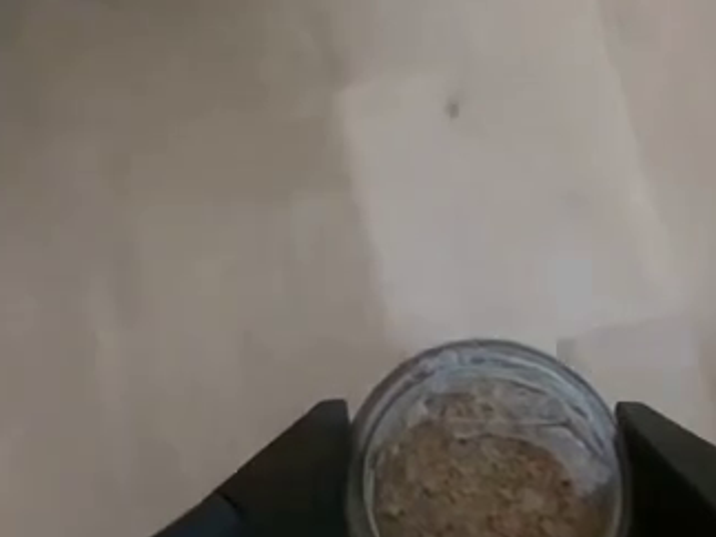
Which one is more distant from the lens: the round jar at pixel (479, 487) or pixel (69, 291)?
pixel (69, 291)
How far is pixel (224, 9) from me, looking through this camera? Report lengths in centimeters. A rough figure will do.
25
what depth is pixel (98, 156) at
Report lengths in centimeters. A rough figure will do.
24
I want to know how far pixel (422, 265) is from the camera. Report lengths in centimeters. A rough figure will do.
23
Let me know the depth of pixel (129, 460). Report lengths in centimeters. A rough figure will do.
22
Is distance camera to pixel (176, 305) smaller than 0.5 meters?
Yes
